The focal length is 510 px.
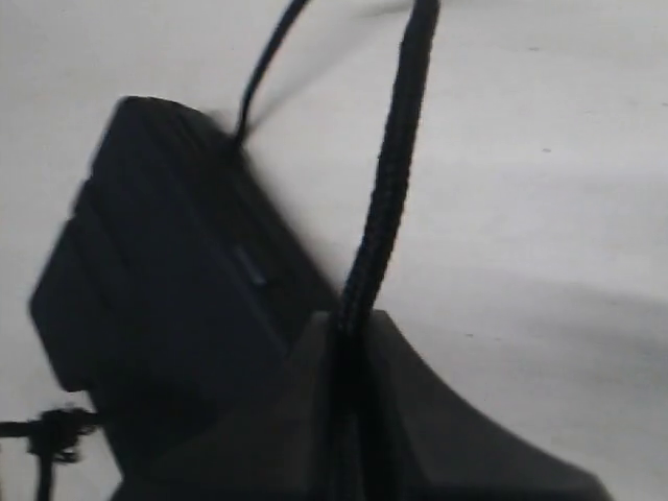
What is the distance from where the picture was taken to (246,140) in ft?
1.037

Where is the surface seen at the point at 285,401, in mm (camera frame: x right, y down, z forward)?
(-7, 25, 77)

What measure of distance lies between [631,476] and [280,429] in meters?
0.186

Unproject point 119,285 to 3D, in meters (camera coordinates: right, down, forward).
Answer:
(-0.127, 0.033, 0.307)

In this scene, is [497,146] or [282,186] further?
[282,186]

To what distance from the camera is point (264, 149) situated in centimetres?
30.7

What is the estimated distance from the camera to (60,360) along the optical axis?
357 millimetres

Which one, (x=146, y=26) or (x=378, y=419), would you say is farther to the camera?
(x=146, y=26)

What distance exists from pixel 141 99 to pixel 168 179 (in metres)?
0.061

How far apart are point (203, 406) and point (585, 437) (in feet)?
0.571

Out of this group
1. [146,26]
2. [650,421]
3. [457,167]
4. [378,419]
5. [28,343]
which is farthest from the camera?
[28,343]

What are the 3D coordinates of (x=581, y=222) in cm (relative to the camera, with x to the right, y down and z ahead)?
(9.8, -0.3, 20.3)

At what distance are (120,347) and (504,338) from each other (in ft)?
0.717

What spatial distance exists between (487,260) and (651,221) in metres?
0.062

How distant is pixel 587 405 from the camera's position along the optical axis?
20.4cm

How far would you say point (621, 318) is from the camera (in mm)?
196

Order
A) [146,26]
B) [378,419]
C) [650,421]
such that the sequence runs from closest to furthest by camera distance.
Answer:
[378,419] < [650,421] < [146,26]

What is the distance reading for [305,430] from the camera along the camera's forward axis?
0.222 feet

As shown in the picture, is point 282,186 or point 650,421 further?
point 282,186

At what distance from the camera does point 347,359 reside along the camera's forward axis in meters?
0.108

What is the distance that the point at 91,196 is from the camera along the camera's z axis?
325 millimetres

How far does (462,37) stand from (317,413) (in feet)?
0.663

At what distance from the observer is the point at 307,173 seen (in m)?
0.286
